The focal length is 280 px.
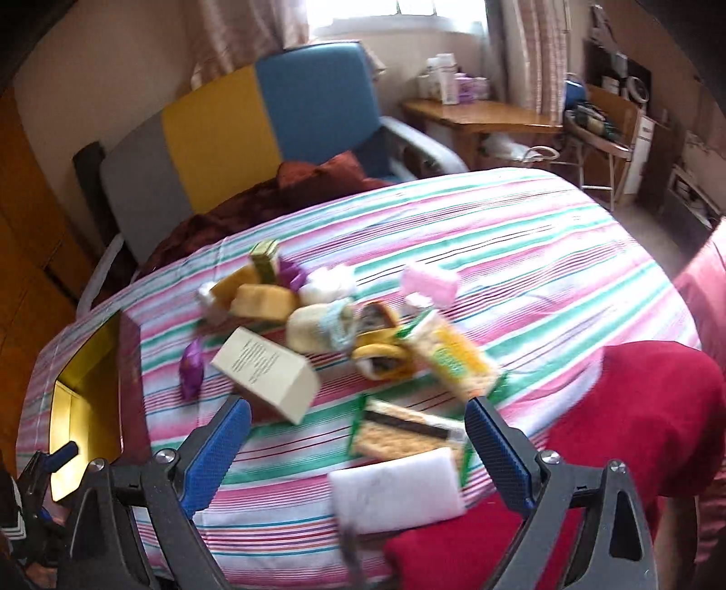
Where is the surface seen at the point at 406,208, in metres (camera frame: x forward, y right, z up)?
(0.447, 0.087, 0.186)

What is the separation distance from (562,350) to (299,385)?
0.922ft

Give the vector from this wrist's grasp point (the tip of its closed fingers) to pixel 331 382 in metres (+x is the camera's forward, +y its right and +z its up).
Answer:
(0.151, -0.026, -0.031)

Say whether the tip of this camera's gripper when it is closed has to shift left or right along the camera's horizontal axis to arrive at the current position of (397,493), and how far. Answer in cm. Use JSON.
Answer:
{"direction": "right", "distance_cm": 3.0}

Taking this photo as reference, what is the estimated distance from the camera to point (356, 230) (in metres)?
0.428

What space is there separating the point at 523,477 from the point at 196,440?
10.3cm

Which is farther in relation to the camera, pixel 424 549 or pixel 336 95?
pixel 336 95

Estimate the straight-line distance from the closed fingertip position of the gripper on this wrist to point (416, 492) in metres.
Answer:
0.116

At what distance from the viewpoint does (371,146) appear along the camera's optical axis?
0.861 meters

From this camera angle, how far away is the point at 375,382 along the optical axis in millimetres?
271

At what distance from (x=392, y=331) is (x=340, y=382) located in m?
0.076

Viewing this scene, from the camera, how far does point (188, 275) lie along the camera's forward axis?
44.5 centimetres

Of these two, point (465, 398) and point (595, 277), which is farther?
point (595, 277)

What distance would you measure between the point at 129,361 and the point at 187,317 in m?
0.121

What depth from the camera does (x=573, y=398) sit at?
21.4 centimetres

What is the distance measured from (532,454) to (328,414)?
0.215m

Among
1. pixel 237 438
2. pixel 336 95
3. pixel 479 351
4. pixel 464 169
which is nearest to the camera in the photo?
pixel 237 438

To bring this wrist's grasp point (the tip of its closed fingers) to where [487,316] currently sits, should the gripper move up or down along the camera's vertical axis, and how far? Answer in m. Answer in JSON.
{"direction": "up", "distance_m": 0.037}

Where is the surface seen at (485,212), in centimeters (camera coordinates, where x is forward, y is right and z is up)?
(41.1, 21.7, 17.6)

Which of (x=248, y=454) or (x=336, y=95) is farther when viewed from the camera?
(x=336, y=95)

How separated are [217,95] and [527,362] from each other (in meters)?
1.097

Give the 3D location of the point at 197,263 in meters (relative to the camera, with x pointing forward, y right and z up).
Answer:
(0.464, -0.303, 0.103)

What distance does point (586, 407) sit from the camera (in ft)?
0.643

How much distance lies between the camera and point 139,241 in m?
0.871

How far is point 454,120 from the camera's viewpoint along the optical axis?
2.299 ft

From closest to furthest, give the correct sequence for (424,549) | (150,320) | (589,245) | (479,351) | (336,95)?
1. (424,549)
2. (479,351)
3. (589,245)
4. (150,320)
5. (336,95)

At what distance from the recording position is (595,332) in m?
0.248
